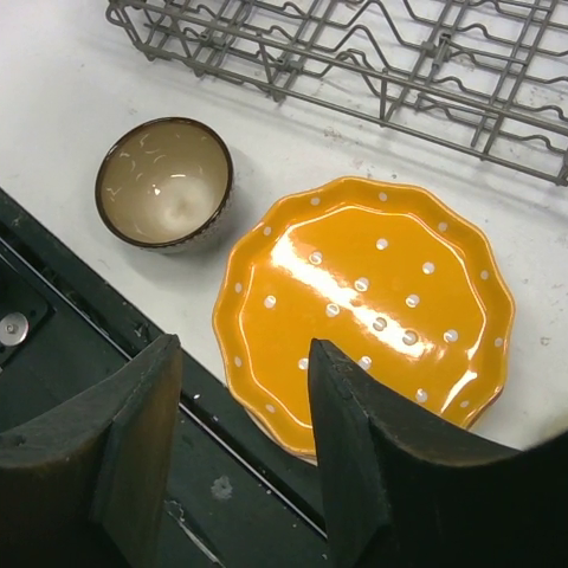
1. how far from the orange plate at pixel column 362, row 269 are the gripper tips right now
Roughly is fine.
23cm.
